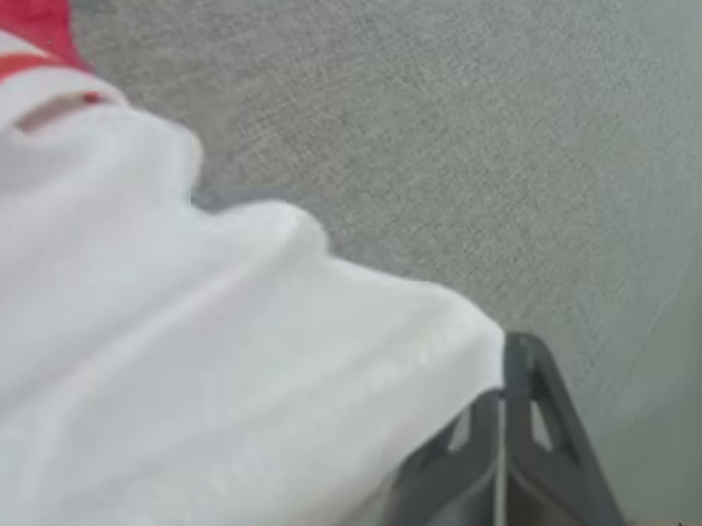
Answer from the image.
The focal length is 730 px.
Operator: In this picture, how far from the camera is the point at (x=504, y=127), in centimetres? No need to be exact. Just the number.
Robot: 23
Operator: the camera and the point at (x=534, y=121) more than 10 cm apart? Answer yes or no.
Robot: yes
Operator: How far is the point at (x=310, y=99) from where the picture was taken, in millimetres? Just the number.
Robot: 186
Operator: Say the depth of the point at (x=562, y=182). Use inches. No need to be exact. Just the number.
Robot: 10
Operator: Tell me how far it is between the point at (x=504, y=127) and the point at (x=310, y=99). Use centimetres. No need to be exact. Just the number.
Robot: 7
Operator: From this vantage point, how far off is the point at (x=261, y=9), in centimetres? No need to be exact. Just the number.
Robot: 18
